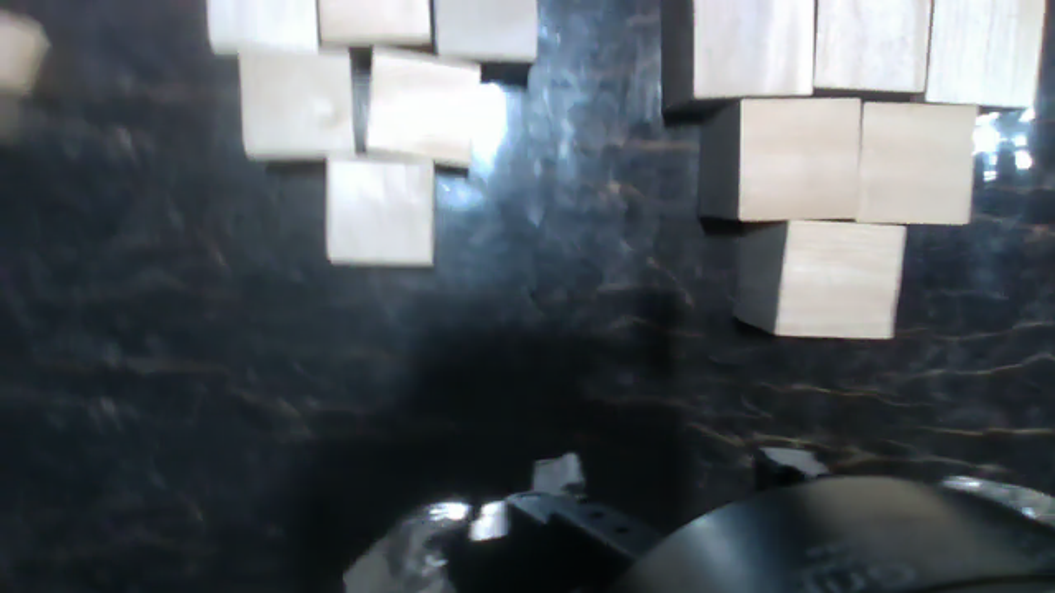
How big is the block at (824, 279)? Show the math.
Actual size ~ 8.0 cm
Edge pixels: (739, 275), (898, 283)
Size in pixels = sqrt((898 - 739)**2 + (283 - 275)**2) = 159 px
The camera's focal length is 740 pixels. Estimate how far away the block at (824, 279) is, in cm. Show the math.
Distance = focal length * actual size / size in pixels = 740 * 8.0 / 159 = 37.2 cm
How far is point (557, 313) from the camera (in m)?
0.421
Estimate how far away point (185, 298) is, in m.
0.398
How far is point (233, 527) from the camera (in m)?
0.417
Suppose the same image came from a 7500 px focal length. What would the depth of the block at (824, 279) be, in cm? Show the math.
Distance = focal length * actual size / size in pixels = 7500 * 8.0 / 159 = 377.4 cm
